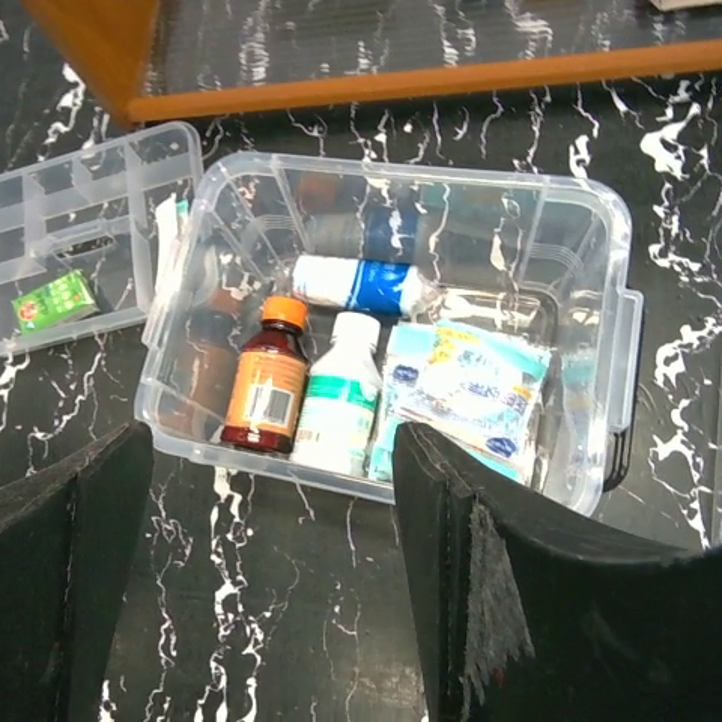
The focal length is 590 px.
To move the small green box @ column 51, row 301 toward the middle of the image, do I slide it left or right?
=> right
Seen through the back of a slide of this image, which side holds the small green box @ column 51, row 301, right or left?
=> right
